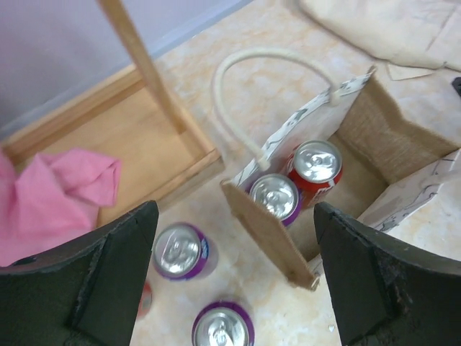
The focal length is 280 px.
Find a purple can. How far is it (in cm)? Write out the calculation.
Position in the image: (274, 197)
Endpoints: (258, 179), (296, 208)
Size in pixels = √((296 - 258)² + (208 - 179)²) = 48 px
Physical size ≈ 5.2 cm
Depth = focal length × physical size / size in pixels = 280 × 5.2 / 48 = 30.3 cm
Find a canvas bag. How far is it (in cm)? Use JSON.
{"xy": [374, 130], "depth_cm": 34.7}
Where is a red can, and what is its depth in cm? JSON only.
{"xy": [315, 162], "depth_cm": 32.2}
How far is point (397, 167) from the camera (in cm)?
36.0
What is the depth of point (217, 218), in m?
0.43
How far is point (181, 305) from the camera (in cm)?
38.9
